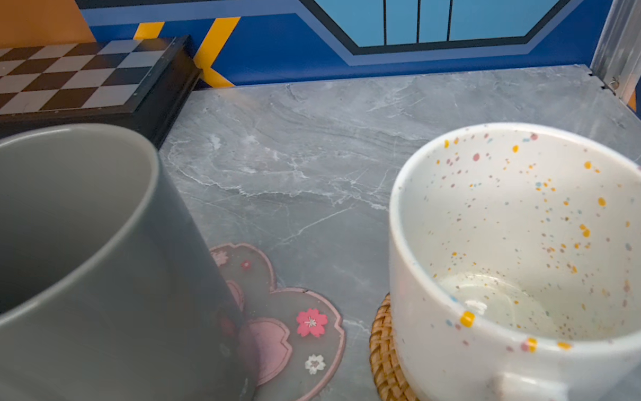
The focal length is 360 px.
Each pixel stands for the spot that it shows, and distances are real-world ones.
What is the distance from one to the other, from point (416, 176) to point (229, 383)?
11.3 centimetres

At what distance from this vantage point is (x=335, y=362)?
7.19 inches

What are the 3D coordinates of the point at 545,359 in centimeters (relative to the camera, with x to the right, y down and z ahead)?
(5.2, 3.4, 7.3)

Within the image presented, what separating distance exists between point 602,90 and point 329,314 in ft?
1.124

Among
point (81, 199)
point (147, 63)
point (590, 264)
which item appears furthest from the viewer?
point (147, 63)

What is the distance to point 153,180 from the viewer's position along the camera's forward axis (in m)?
0.112

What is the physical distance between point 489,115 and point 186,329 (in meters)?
0.304

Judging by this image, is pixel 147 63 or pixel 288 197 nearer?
pixel 288 197

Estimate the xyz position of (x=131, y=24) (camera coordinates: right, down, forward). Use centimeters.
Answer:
(-19.9, -17.6, 43.9)

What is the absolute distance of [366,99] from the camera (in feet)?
1.210

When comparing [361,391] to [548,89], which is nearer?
[361,391]

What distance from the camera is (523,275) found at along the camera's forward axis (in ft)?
0.546

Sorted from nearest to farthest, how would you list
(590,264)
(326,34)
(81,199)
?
(590,264)
(81,199)
(326,34)

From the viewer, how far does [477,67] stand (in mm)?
423

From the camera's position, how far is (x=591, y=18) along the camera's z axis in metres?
0.378

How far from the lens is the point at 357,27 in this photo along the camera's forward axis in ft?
1.356

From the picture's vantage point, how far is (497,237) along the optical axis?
16.2 centimetres

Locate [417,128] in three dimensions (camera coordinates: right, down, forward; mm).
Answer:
(90, -61, 321)

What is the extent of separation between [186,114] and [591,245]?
1.203 feet

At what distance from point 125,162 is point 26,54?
1.337 ft

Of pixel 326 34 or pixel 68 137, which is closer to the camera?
pixel 68 137

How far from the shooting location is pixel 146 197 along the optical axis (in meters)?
0.107

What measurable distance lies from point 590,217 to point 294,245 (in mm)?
171
